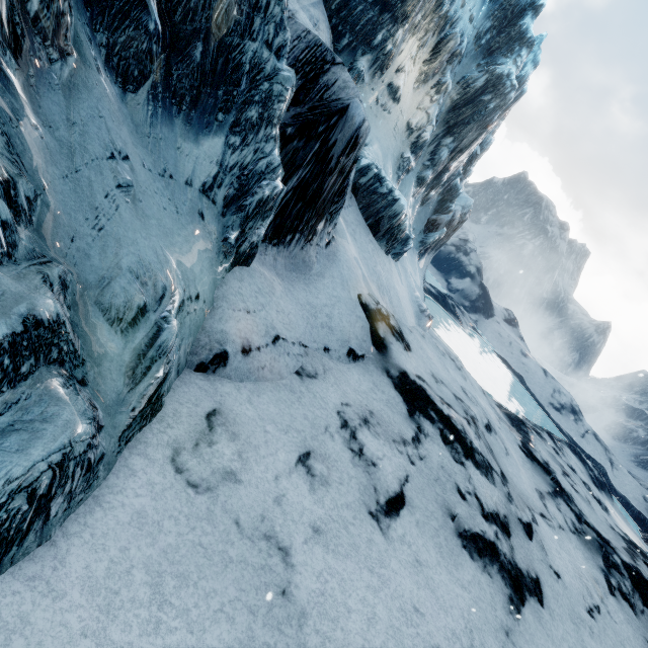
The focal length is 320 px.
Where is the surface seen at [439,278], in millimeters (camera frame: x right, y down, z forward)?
(15319, -5954, 42812)

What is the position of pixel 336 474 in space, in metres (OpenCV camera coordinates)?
(0.16, 1.92, 4.14)

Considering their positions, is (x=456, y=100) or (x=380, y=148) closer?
(x=380, y=148)

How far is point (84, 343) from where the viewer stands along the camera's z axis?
2.19m

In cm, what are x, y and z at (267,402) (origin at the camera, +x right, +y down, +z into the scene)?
(-73, 101, 419)

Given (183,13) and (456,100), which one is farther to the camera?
(456,100)

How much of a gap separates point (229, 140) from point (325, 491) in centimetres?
419

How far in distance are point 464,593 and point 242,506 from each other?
145 inches

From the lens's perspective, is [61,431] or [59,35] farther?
[59,35]

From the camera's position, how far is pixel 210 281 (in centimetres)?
374

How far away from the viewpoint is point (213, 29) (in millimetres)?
3160

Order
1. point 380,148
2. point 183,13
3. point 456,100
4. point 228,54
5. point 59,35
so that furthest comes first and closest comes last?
1. point 456,100
2. point 380,148
3. point 228,54
4. point 183,13
5. point 59,35

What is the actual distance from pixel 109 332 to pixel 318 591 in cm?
295

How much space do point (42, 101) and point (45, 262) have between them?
1.11 meters

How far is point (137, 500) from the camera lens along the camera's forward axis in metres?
2.52

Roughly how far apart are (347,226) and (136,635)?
9.02m

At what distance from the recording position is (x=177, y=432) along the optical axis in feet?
10.1

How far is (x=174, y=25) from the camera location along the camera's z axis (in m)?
2.92

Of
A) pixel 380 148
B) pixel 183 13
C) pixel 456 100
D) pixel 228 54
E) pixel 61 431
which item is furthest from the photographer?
pixel 456 100

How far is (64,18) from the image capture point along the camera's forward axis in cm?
212

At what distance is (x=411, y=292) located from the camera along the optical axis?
545 inches

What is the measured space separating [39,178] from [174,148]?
150 centimetres

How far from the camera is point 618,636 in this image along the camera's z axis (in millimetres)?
7336
